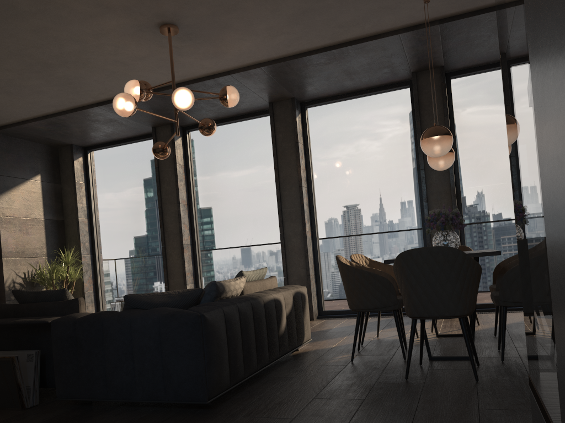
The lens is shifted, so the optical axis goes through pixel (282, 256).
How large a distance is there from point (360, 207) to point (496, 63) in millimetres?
2377

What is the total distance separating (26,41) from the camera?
4511 mm

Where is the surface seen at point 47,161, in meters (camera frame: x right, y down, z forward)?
(-3.76, -1.51, 7.79)

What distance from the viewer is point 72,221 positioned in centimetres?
795

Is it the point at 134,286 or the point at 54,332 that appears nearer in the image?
the point at 54,332

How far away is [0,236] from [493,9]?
673 cm

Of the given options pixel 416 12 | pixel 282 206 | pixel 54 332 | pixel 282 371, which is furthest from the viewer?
pixel 282 206

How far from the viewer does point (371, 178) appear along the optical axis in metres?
6.50

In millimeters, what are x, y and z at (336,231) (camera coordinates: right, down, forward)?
(737, -344, 6678)

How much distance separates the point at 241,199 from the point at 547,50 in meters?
6.81

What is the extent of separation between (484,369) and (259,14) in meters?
3.51

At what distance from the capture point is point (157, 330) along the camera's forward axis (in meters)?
2.81

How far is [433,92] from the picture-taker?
5.94 m

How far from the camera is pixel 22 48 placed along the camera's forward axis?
4.63 m

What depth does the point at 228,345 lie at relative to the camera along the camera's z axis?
9.77ft

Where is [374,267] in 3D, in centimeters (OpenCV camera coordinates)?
(90, 11, 473)

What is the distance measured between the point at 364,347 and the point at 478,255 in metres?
1.45

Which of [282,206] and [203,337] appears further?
[282,206]

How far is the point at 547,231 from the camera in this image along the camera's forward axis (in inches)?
20.8

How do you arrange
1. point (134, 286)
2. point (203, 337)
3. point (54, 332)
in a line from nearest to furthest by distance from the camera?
point (203, 337) < point (54, 332) < point (134, 286)

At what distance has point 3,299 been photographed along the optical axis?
6.90 m

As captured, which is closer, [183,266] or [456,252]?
[456,252]

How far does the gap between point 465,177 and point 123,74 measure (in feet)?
13.9
